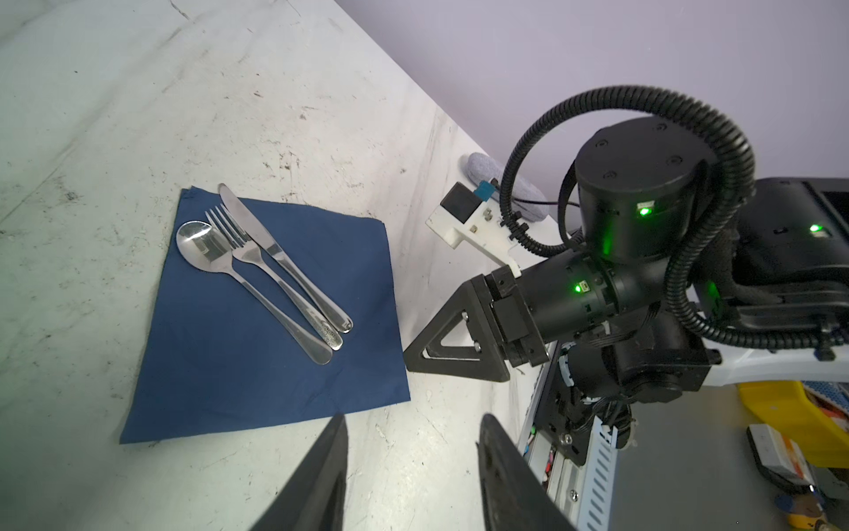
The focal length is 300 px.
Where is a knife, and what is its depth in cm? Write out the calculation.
Pixel: (337, 317)
Opposite edges: (218, 189), (349, 330)
Size in pixels = √((349 − 218)² + (330 − 189)²) = 192 px
True size ≈ 18.5 cm
Depth = focal length × true size / size in pixels = 300 × 18.5 / 192 = 28.9 cm
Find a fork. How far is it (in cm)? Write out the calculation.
Pixel: (246, 249)
Opposite edges: (209, 209), (336, 349)
Size in pixels = √((336 − 209)² + (349 − 209)²) = 189 px
True size ≈ 16.9 cm
Depth = focal length × true size / size in pixels = 300 × 16.9 / 189 = 26.8 cm
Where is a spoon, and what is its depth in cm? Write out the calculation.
Pixel: (201, 244)
Opposite edges: (180, 226), (331, 356)
Size in pixels = √((331 − 180)² + (356 − 226)²) = 199 px
True size ≈ 16.6 cm
Depth = focal length × true size / size in pixels = 300 × 16.6 / 199 = 25.0 cm
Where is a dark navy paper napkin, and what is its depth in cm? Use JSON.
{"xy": [228, 375], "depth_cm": 23.3}
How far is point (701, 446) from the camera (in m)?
0.440
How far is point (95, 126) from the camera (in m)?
0.274
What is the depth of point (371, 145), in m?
0.424
